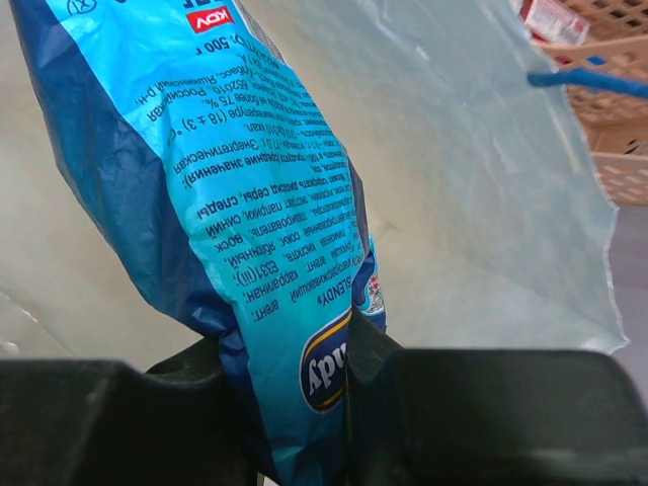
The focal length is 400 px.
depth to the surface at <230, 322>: 7.1 cm
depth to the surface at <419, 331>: 25.2 cm
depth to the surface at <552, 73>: 12.2 cm
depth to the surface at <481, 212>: 22.0 cm
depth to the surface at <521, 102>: 14.3 cm
